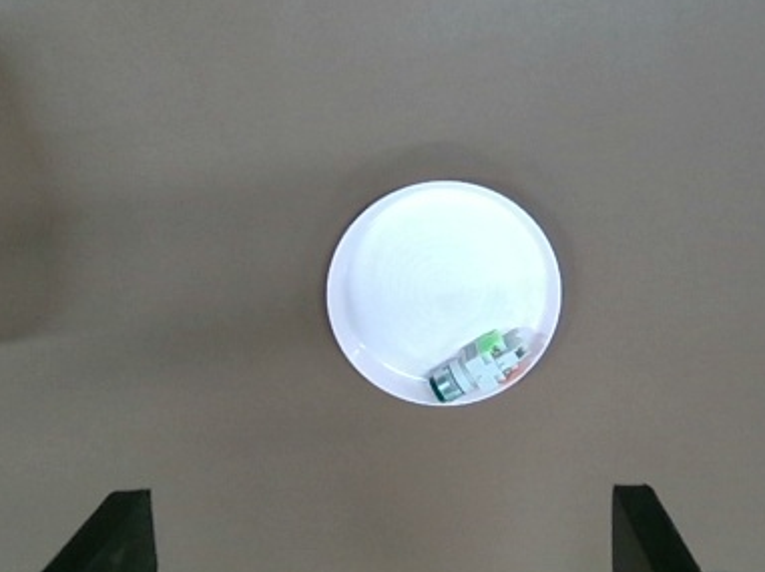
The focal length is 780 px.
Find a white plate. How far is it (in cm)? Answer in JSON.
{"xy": [430, 269], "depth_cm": 62.2}
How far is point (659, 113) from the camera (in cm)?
60.3
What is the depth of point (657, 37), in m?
0.59
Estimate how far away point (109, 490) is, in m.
0.66
